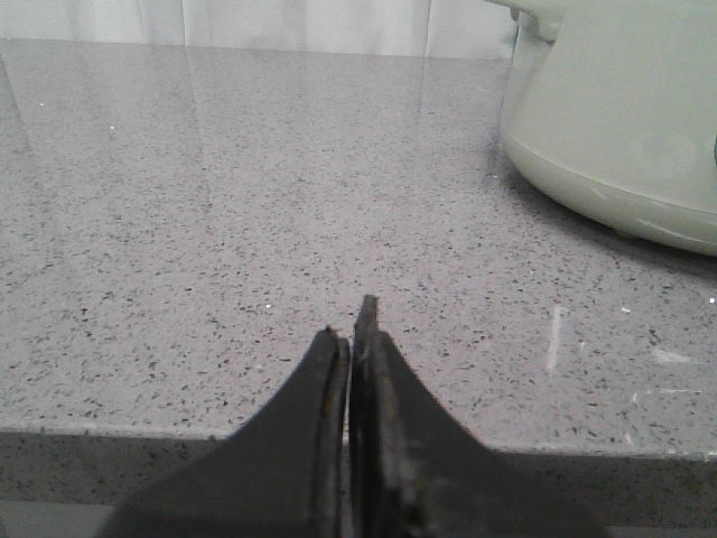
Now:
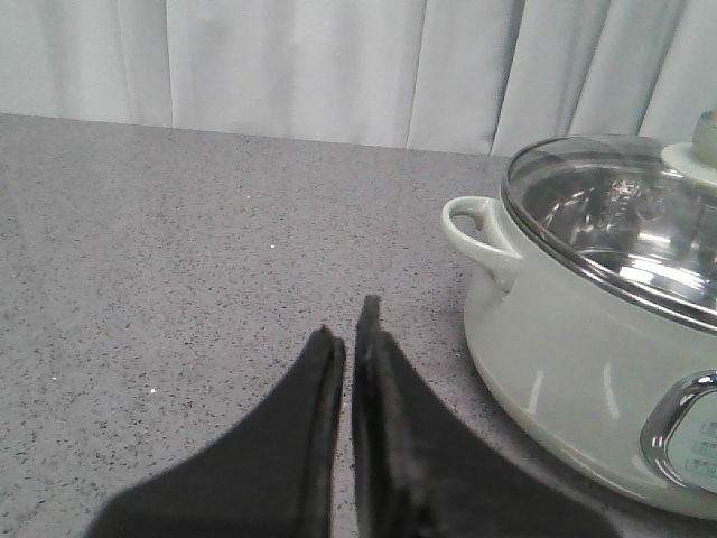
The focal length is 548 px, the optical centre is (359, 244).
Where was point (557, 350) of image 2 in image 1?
[613, 78]
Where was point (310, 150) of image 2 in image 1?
[326, 58]
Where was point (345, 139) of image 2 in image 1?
[361, 50]
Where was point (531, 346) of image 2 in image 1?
[582, 91]
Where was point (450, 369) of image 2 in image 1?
[488, 185]
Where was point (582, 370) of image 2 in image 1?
[643, 89]
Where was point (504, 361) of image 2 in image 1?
[551, 127]
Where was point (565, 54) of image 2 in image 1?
out of view
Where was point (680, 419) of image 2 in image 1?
out of view
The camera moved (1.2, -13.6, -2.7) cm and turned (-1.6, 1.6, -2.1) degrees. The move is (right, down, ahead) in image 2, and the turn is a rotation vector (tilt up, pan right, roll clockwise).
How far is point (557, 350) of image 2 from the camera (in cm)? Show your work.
Match in image 1: (613, 78)
Lens distortion: small
Corrected for the turn = (613, 78) rotated by (1.6, -1.6, 2.1) degrees = (603, 73)
Disparity in y = 73 - 350 = -277 px
Pixels from centre = 73 - 244 = -171 px
Depth = (focal length · move down - pixels from centre · move ahead) / disparity = (548 · (-13.6) - (-171) · (-2.7)) / (-277) = (-7452.8 - 461.7) / (-277) = -7914.5 / (-277) = 28.6 cm
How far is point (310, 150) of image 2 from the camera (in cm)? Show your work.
Match in image 1: (326, 58)
Lens distortion: small
Corrected for the turn = (326, 58) rotated by (1.6, -1.6, 2.1) degrees = (317, 39)
Disparity in y = 39 - 150 = -111 px
Pixels from centre = 39 - 244 = -205 px
Depth = (focal length · move down - pixels from centre · move ahead) / disparity = (548 · (-13.6) - (-205) · (-2.7)) / (-111) = (-7452.8 - 553.5) / (-111) = -8006.3 / (-111) = 72.1 cm
